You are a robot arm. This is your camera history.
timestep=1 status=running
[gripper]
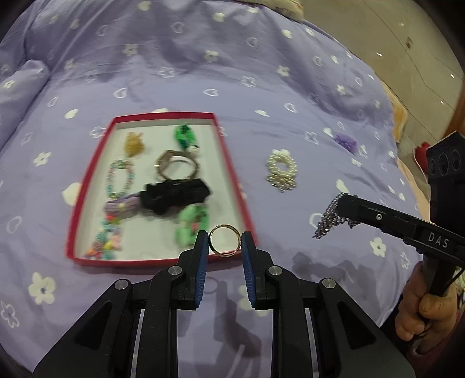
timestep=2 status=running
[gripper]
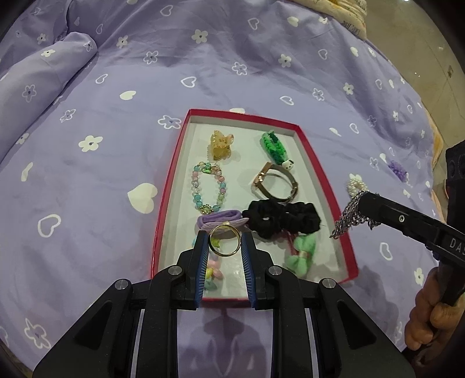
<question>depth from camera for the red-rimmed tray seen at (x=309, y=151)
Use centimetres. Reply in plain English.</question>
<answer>It's about 28 cm away.</answer>
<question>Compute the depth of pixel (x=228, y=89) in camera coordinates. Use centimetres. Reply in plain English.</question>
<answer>Maybe 37 cm.</answer>
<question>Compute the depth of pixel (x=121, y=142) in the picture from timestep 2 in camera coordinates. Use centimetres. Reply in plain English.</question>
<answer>Looks like 24 cm.</answer>
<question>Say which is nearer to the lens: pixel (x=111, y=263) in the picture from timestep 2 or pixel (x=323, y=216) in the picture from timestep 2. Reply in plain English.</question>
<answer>Pixel (x=111, y=263) in the picture from timestep 2.</answer>
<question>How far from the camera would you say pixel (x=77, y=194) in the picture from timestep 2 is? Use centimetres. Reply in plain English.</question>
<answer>Its depth is about 17 cm.</answer>
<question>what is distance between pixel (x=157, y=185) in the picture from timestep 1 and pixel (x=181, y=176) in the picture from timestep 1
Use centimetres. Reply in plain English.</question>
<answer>Straight line: 5 cm.</answer>
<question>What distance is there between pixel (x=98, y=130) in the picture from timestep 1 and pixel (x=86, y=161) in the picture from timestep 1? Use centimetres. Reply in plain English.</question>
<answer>Around 9 cm.</answer>
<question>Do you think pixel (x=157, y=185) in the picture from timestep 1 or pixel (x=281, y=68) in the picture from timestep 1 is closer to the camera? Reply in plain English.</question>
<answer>Pixel (x=157, y=185) in the picture from timestep 1 is closer.</answer>
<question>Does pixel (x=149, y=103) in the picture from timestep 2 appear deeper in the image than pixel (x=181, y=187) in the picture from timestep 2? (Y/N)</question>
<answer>Y</answer>
